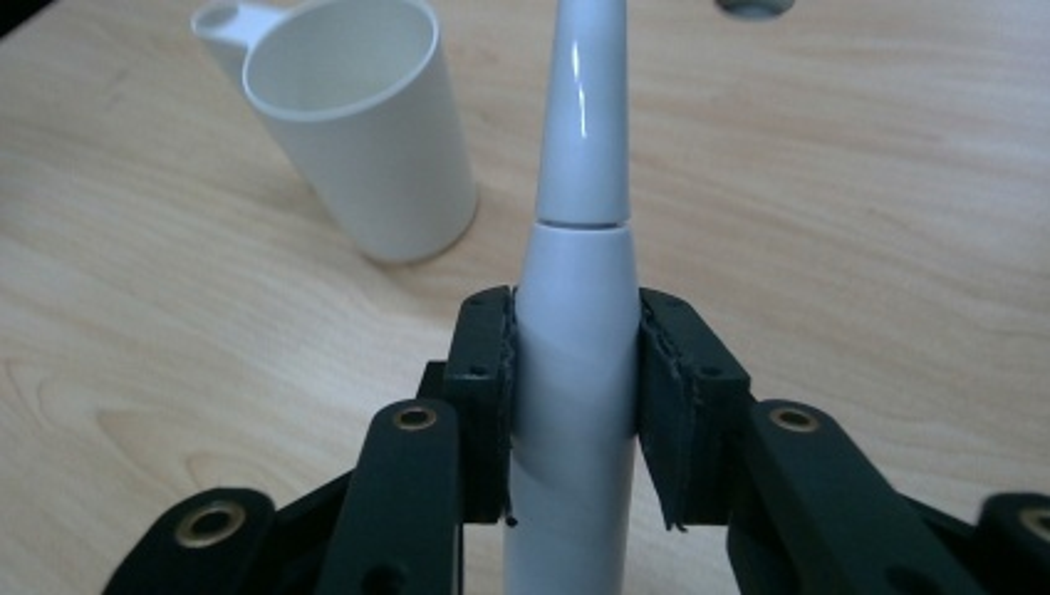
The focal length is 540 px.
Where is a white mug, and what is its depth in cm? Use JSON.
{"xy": [333, 65], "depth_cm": 23.2}
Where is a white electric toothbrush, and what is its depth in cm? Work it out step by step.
Pixel: (578, 308)
Edges: (516, 295), (637, 300)
Span in the image = sqrt((637 - 516)^2 + (300 - 295)^2) = 121 px
True span: about 2.0 cm
Depth = focal length * true span / span in the image = 540 * 2.0 / 121 = 8.9 cm
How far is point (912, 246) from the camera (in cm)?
23.5
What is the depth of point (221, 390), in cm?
24.3
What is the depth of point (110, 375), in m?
0.255
